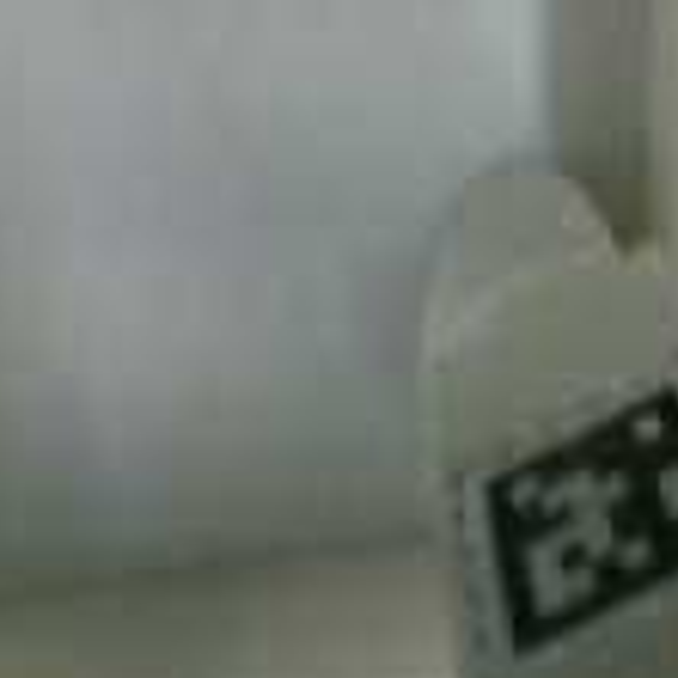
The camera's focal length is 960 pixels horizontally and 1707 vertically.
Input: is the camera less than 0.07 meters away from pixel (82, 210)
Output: no
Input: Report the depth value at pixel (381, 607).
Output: 0.151 meters
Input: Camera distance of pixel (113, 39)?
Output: 0.145 meters
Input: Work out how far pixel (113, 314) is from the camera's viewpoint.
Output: 0.154 meters
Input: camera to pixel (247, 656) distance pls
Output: 0.148 meters
